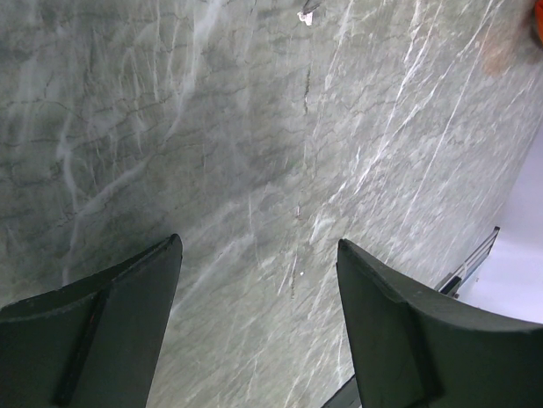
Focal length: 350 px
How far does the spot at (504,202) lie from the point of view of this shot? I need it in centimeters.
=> I'd estimate 66.2cm.
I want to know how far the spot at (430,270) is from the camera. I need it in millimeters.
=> That's 483mm.
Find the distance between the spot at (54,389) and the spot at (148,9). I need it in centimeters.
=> They're about 10.5cm apart.
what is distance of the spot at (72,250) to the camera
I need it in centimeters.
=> About 12.2cm from the camera.
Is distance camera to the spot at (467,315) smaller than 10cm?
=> Yes
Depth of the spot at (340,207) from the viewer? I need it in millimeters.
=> The camera is 237mm from the spot at (340,207).
